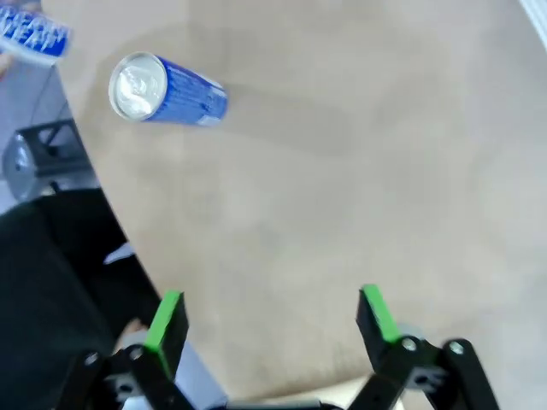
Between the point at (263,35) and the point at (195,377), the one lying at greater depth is the point at (195,377).
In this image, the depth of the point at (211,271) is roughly 363 millimetres.
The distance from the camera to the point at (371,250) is 321 millimetres.
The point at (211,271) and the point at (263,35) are 276 millimetres apart.
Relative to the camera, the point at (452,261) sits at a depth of 305 millimetres.
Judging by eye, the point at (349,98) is 294 millimetres from the camera.
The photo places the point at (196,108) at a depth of 252 millimetres.
